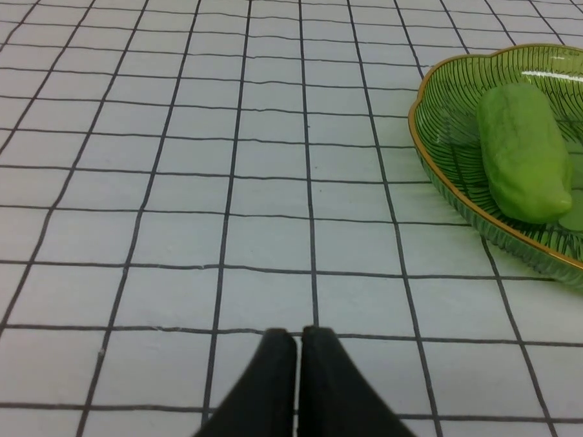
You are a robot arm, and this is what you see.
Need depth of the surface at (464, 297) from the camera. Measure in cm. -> 29.5
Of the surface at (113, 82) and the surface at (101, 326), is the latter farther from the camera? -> no
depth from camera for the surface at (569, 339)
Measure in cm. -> 28.2
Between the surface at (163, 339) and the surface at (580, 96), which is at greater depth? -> surface at (580, 96)
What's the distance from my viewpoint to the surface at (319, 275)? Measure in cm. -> 29.7
